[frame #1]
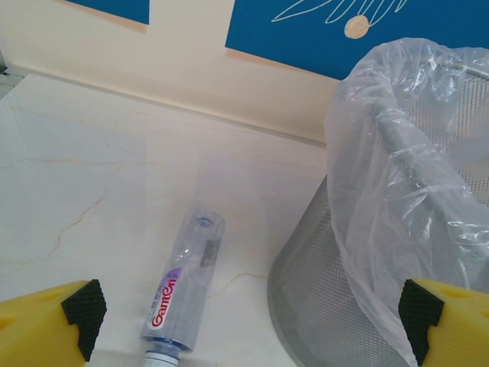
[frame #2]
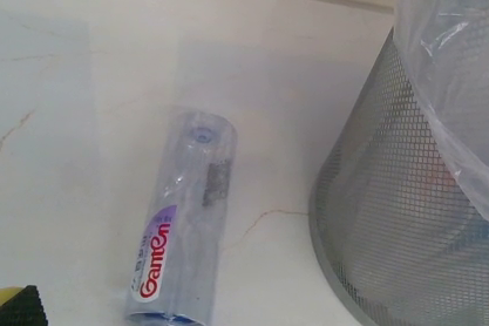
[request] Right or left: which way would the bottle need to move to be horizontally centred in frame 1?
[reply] Right.
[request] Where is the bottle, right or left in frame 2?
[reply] Left.
